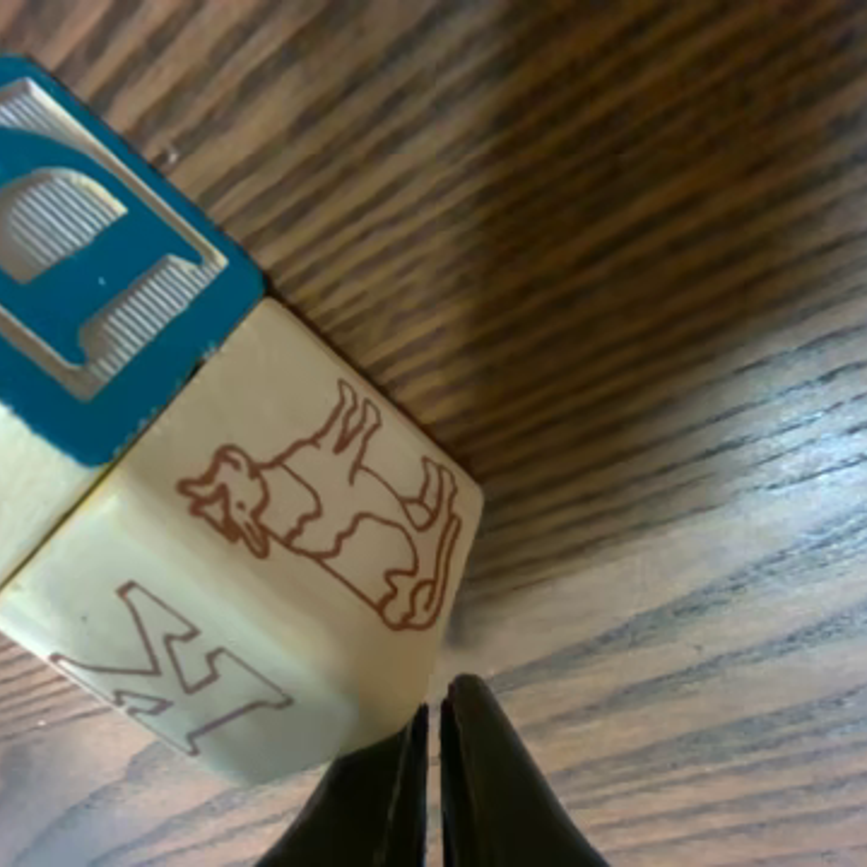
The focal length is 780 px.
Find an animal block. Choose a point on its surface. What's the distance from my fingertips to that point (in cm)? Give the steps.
Where the fingertips would meet: at (427, 717), depth ≈ 9.5 cm
Animal block: at (234, 591), depth ≈ 5.8 cm
Ahead = object depth - fingertip depth = 5.8 - 9.5 = -3.7 cm
Right of the fingertips ≈ -1.4 cm
Down from the fingertips ≈ -2.3 cm
Distance = √(ahead² + right² + down²) = √((-3.7)² + (-1.4)² + (-2.3)²) = 4.6 cm
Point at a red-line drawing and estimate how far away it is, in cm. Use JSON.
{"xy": [304, 502], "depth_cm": 6.5}
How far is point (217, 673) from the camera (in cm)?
6.4
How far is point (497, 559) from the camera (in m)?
0.093
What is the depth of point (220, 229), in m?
0.075
